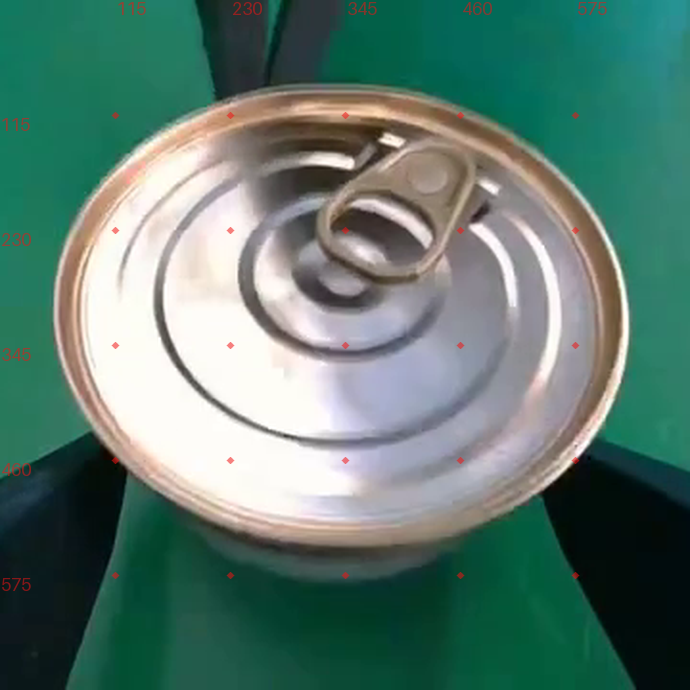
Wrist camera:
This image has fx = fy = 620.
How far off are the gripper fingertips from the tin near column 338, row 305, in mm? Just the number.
31
